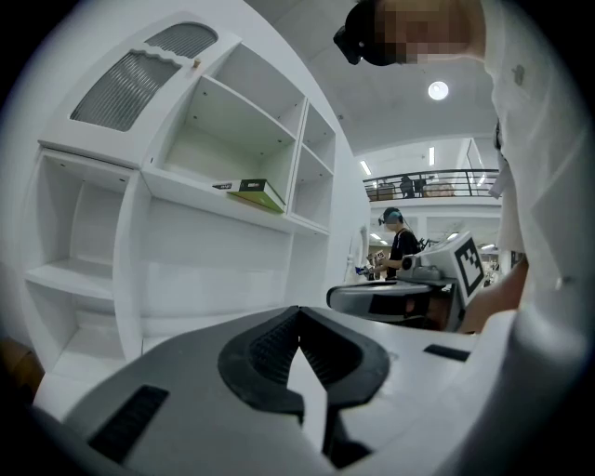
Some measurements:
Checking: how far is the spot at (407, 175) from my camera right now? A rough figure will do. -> about 387 centimetres
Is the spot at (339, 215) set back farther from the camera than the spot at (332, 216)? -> yes
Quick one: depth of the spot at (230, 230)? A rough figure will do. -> about 56 centimetres
